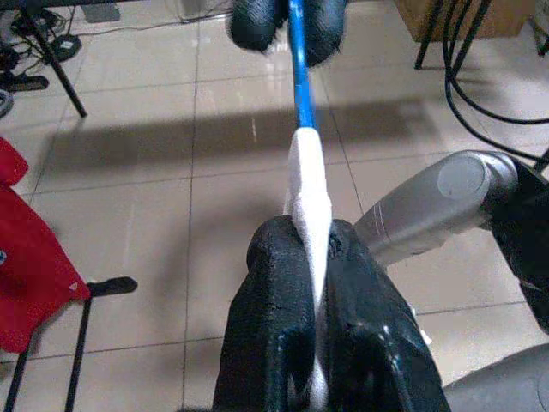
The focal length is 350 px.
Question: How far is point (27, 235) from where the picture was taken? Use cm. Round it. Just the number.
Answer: 75

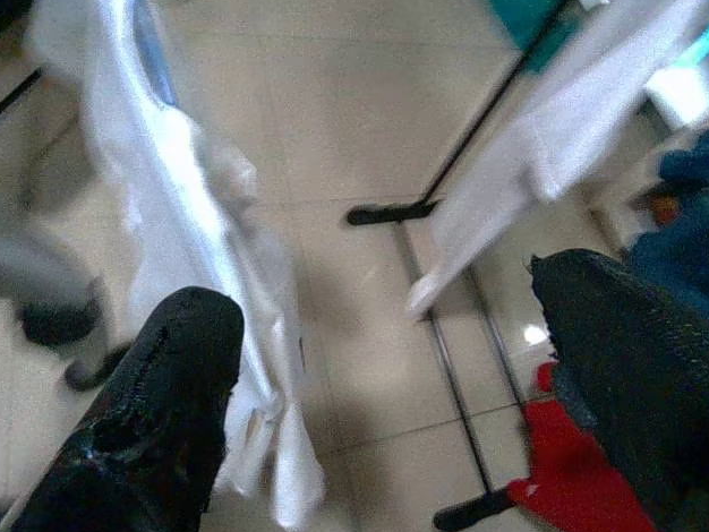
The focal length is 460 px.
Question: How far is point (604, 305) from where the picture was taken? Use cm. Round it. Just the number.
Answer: 8

